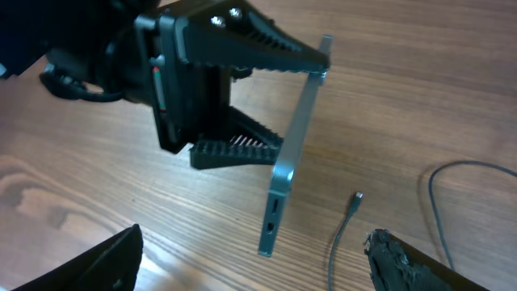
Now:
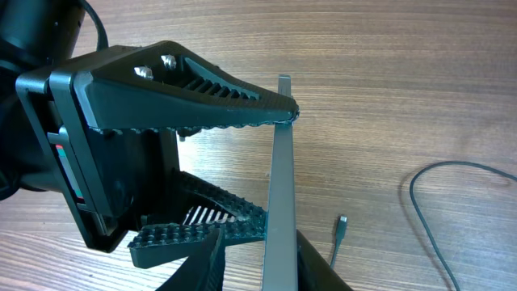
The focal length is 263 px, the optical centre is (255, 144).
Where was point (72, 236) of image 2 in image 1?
[123, 165]
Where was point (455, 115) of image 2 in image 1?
[495, 118]
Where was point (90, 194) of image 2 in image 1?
[170, 106]
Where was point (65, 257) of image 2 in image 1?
[116, 182]
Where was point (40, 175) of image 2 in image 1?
[137, 91]
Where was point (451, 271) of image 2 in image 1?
[453, 262]
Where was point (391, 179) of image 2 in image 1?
[413, 168]
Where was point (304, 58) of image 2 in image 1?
[353, 41]
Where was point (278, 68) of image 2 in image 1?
hidden
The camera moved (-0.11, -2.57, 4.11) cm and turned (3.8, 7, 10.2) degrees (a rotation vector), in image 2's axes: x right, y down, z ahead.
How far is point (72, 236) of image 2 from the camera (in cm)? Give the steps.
Match in image 1: (123, 165)
Lens distortion: small
Without the rotation = (123, 165) rotated by (-3.8, -7, -10.2) degrees = (86, 213)
Disparity in y = 213 - 236 = -23 px
Pixels from centre = 213 - 144 = 69 px
Depth = (focal length * move down - pixels from centre * move ahead) / disparity = (263 * (-2.57) - 69 * 4.11) / (-23) = (-675.91 - 283.59) / (-23) = -959.5 / (-23) = 41.7 cm
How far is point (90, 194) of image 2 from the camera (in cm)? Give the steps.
Match in image 1: (170, 106)
Lens distortion: small
Without the rotation = (170, 106) rotated by (-3.8, -7, -10.2) degrees = (129, 141)
Disparity in y = 141 - 194 = -53 px
Pixels from centre = 141 - 144 = -3 px
Depth = (focal length * move down - pixels from centre * move ahead) / disparity = (263 * (-2.57) - (-3) * 4.11) / (-53) = (-675.91 - (-12.33)) / (-53) = -663.58 / (-53) = 12.5 cm
